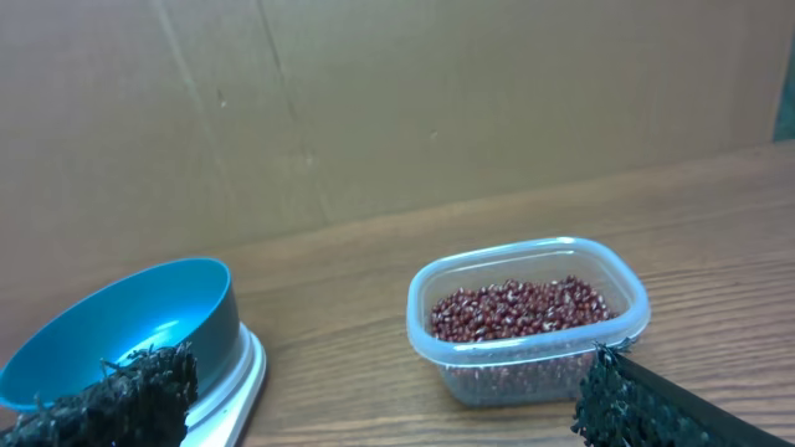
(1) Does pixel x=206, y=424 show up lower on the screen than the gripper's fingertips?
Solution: Yes.
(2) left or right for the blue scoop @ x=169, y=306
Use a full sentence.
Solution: To grasp the blue scoop @ x=169, y=306, the jaws have to slide left.
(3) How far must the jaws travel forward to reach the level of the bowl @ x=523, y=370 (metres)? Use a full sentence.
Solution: Along the gripper's pointing direction, the bowl @ x=523, y=370 lies ahead of the fingertips by 0.126 m.
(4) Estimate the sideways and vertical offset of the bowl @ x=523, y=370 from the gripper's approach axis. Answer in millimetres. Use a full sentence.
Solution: The in-plane displacement from the gripper axis to the bowl @ x=523, y=370 amounts to 83 mm to the right and 125 mm down.
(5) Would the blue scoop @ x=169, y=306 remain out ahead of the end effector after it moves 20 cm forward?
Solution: yes
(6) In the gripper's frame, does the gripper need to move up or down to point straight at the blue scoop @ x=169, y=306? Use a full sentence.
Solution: In the gripper's frame, the vertical direction toward the blue scoop @ x=169, y=306 is down.
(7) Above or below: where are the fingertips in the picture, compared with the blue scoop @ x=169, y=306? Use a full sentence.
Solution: The fingertips appear below the blue scoop @ x=169, y=306 in the picture.
